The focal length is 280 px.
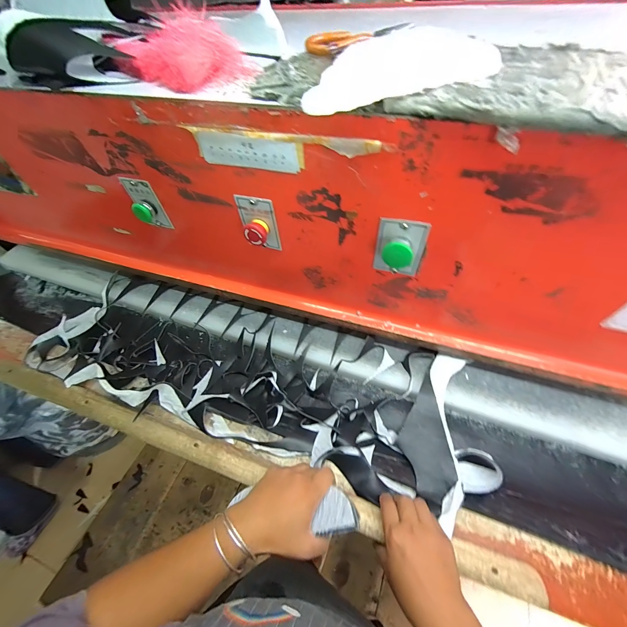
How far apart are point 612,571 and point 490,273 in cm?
41.8

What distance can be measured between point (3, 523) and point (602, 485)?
1.79 metres

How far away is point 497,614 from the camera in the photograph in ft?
3.36

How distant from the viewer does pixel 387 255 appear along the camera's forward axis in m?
0.37

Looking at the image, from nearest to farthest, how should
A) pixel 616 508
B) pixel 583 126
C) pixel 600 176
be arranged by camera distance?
pixel 583 126 < pixel 600 176 < pixel 616 508

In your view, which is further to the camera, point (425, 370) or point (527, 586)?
point (425, 370)

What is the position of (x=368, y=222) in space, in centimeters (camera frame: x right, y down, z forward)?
(7.2, -11.9, 36.5)

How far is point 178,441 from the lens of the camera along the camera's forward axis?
0.45m

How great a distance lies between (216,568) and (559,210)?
0.51m

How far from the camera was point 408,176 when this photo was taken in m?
0.30

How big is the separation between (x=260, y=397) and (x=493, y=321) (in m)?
0.42

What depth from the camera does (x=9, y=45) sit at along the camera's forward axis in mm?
351

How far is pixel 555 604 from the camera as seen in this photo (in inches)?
13.56

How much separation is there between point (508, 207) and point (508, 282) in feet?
0.37

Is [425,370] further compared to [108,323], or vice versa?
[108,323]

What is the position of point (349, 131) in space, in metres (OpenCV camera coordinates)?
(0.037, -0.185, 0.283)

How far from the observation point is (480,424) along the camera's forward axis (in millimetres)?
488

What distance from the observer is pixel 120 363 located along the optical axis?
554 mm

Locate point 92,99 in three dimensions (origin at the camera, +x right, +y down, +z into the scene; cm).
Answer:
(-27.8, -26.9, 35.1)

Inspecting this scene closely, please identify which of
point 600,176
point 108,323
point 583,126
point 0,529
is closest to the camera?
point 583,126

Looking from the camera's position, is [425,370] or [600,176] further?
[425,370]

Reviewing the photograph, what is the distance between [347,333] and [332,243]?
211 millimetres

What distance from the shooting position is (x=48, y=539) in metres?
1.11
